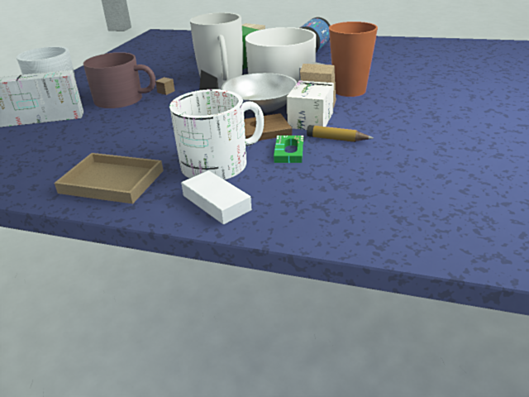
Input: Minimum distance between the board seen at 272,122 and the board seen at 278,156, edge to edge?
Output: 1.4 cm.
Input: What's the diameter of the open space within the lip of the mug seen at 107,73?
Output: 8.7 cm.
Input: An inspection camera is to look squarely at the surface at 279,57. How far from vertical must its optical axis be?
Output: 89 deg.
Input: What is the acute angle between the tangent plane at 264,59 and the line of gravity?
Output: 1 deg.
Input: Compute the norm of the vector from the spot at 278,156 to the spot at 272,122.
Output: 10.7 cm.
